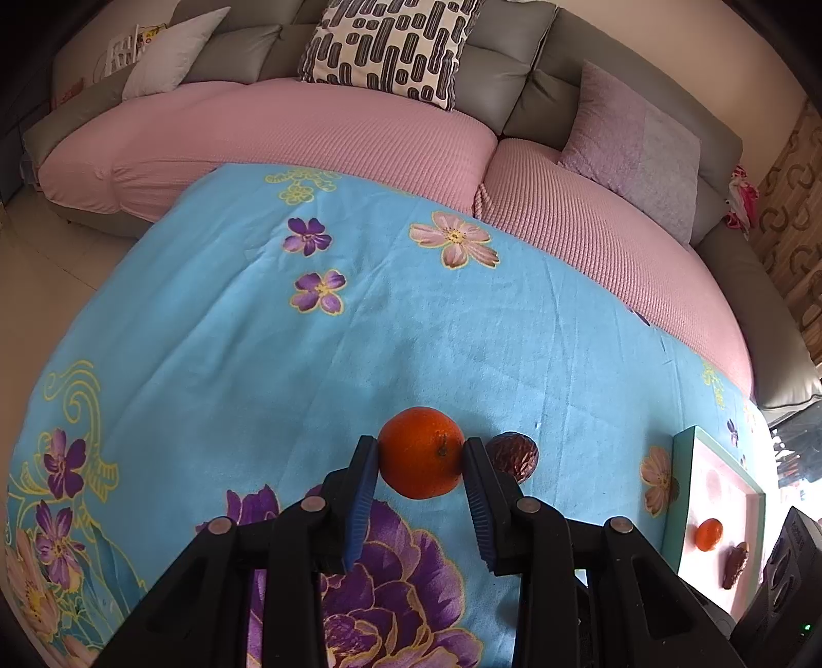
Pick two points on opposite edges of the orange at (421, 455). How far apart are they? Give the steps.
True size: about 3.8 cm
Opposite edges: (421, 407), (421, 499)
Apparent size = 499 - 407 = 92 px
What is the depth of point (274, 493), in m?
0.148
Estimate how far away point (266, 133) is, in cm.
34.6
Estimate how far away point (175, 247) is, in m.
0.198
